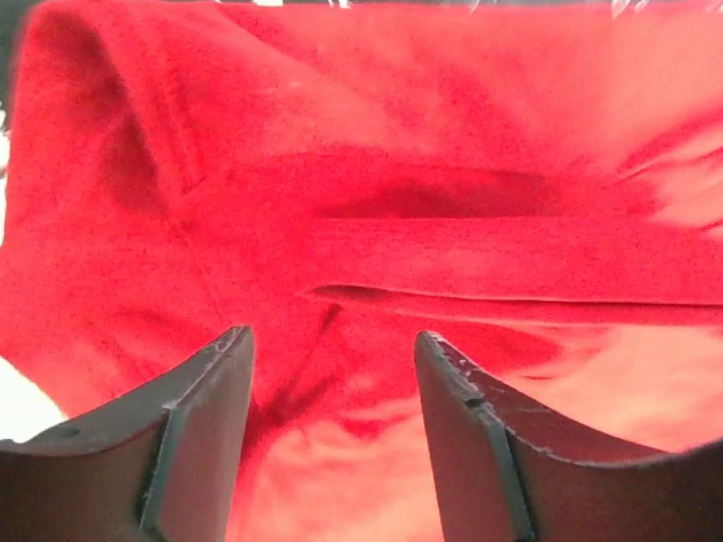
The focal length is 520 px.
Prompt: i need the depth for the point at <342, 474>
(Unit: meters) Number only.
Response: 0.21

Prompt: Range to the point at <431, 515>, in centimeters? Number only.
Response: 24

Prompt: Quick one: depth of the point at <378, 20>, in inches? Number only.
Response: 7

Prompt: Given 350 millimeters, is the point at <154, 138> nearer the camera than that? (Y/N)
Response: Y

